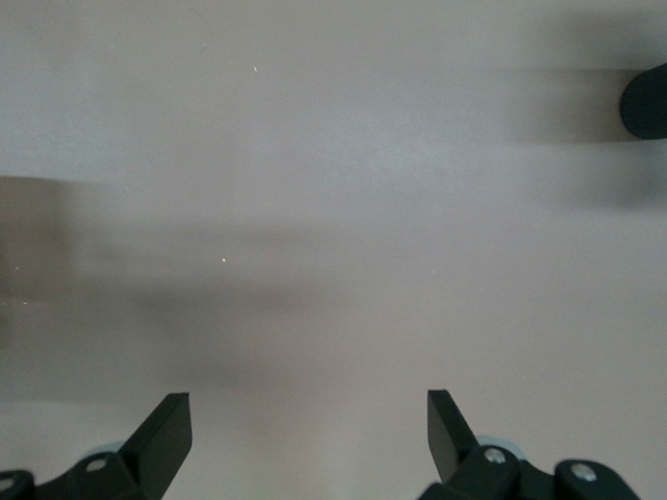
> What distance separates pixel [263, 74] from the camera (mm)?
Estimated at 553 mm.
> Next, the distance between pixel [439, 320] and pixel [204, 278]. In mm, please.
353 mm
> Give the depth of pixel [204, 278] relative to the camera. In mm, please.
Looks like 594 mm.
